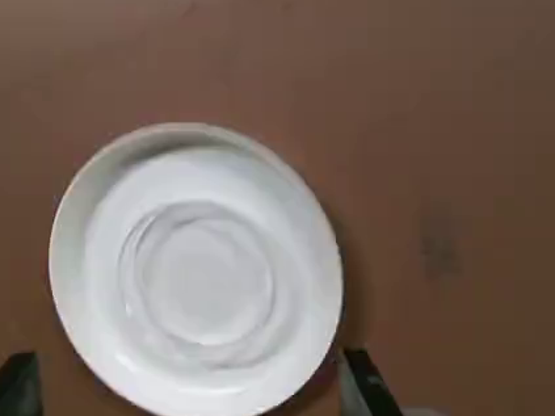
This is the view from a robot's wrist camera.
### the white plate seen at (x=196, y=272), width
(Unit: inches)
7.3

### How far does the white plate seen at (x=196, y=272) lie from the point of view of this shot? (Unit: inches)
12.7

